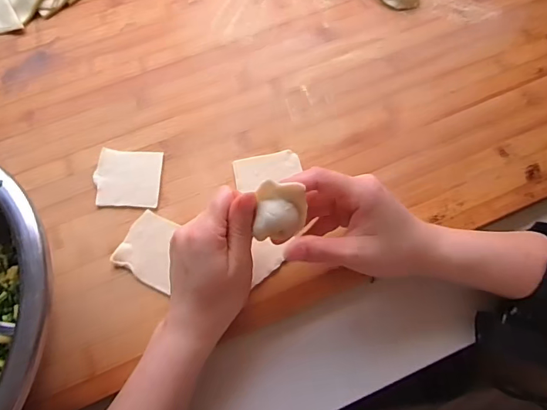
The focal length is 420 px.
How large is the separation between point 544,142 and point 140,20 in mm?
433

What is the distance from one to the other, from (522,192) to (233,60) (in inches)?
11.85

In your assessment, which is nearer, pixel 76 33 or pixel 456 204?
pixel 456 204

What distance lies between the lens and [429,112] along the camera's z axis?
15.57 inches

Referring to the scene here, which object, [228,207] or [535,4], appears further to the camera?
[535,4]

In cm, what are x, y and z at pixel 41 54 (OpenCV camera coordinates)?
(-25.0, -16.2, 43.8)

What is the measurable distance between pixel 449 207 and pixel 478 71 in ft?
0.502

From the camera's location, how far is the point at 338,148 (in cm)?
39.7

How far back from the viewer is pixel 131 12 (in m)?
0.459

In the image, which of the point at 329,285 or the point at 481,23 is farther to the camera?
the point at 481,23

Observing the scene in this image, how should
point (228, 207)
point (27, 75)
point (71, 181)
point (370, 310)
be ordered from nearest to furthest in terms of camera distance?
point (228, 207) → point (370, 310) → point (71, 181) → point (27, 75)

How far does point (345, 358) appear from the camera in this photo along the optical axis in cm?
34.8

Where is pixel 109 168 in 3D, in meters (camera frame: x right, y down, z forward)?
(-0.153, -0.036, 0.391)

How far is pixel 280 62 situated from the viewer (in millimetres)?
422

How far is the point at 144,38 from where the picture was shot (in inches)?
17.38

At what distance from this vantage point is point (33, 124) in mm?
404

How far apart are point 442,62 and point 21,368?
0.432 metres

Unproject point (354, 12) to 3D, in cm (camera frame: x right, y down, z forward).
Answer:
(8.8, -21.3, 44.4)

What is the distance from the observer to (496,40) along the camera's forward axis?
42.5 centimetres

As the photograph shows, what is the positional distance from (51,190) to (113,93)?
114 mm

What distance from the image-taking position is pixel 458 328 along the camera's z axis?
340 millimetres

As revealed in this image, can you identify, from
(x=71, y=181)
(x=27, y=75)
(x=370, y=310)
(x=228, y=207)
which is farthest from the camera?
(x=27, y=75)

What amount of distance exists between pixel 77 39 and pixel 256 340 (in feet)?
1.205
